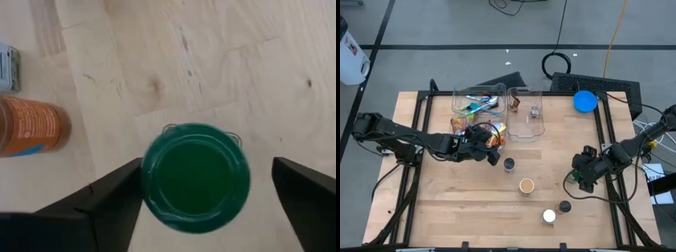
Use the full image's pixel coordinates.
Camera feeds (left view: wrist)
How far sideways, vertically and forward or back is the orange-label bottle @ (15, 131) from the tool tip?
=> 12.3 cm to the left, 0.2 cm up and 4.0 cm forward.
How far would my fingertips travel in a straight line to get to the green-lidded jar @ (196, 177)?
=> Distance is 2.5 cm.
